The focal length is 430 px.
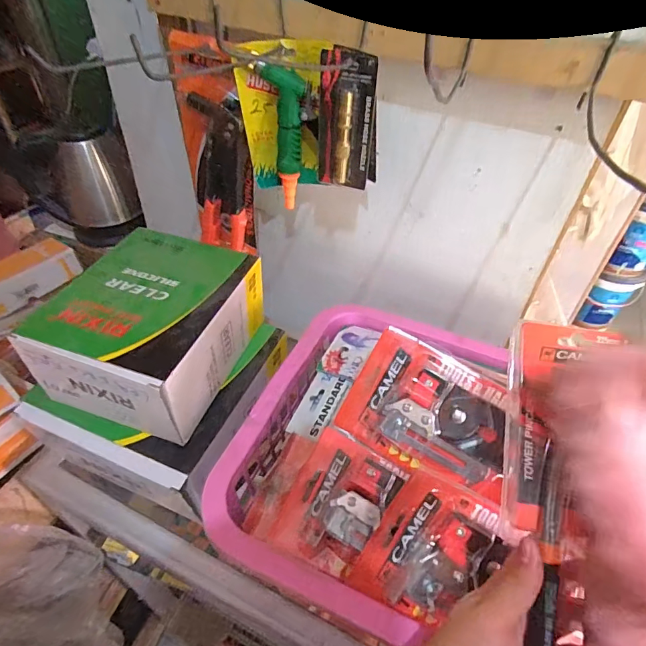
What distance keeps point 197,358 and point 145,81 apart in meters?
0.528

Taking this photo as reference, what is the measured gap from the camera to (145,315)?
401 millimetres

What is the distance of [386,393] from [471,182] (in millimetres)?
286

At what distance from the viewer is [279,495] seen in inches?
14.77

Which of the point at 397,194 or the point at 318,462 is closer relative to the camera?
the point at 318,462

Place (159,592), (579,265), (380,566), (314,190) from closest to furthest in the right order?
(380,566) < (314,190) < (159,592) < (579,265)

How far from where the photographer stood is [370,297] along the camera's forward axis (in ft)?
2.209

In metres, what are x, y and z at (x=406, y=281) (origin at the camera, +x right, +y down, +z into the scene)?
(0.125, -0.061, 0.639)

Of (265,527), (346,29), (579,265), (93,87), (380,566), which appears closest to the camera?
(380,566)

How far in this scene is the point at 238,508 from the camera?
368mm

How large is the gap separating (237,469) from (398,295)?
1.237 feet

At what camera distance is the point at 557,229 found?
0.495 metres

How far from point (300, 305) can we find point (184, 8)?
423 millimetres

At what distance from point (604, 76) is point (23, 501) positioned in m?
0.787

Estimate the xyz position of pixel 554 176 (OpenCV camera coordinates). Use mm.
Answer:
(249, -158, 463)

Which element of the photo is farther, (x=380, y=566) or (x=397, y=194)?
(x=397, y=194)

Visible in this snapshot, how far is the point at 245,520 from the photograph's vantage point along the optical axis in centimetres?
36.3

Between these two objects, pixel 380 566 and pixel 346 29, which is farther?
pixel 346 29

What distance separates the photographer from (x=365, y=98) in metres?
0.443

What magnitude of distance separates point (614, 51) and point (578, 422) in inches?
12.28

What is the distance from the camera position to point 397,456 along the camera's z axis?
38.0 centimetres

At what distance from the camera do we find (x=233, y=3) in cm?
46.4

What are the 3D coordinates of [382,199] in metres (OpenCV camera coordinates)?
(0.079, -0.165, 0.575)
